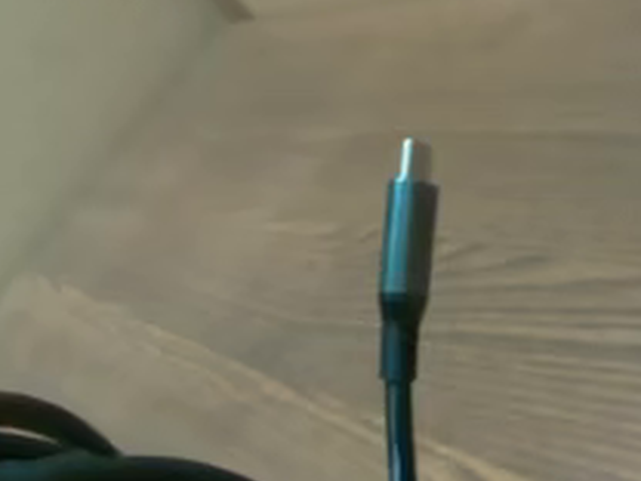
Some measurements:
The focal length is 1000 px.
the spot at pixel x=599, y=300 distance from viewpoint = 0.52 m.
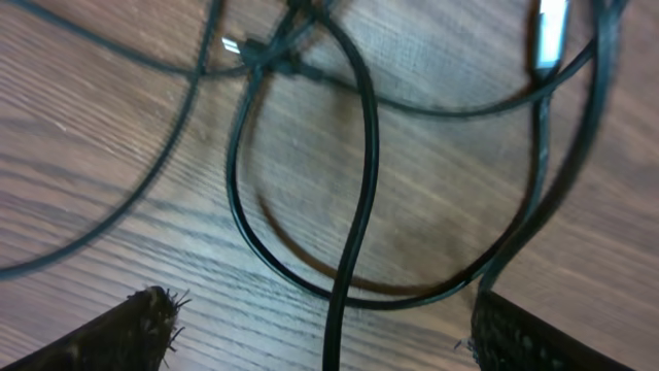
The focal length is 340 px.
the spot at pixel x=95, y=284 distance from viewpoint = 0.18 m.
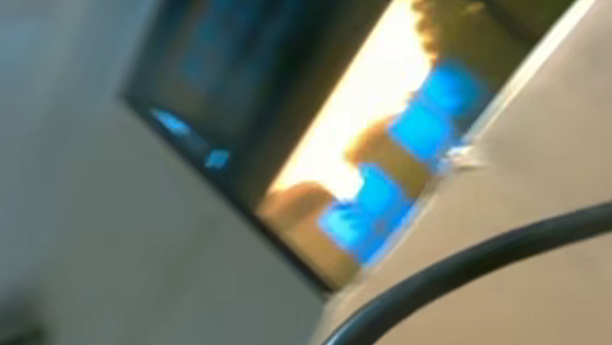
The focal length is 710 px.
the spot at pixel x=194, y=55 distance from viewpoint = 2.96 m.
